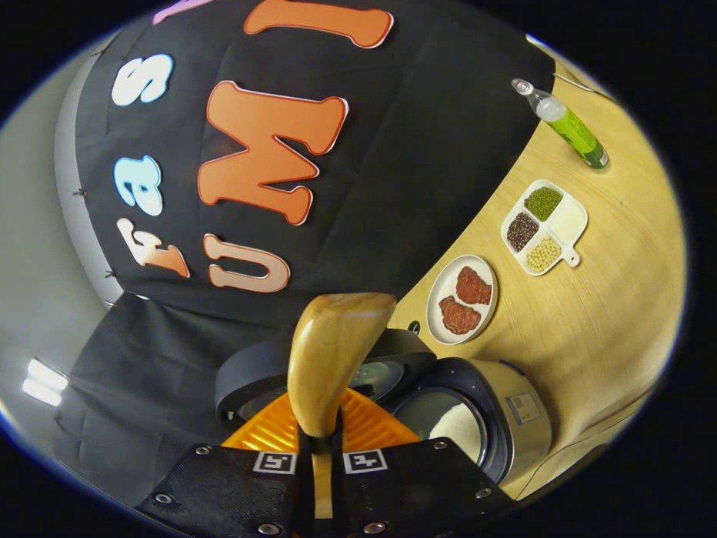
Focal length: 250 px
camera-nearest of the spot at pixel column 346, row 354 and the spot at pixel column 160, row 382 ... spot at pixel column 346, row 354
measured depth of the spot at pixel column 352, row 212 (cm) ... 56.8
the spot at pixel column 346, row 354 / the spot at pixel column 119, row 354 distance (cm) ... 106.5
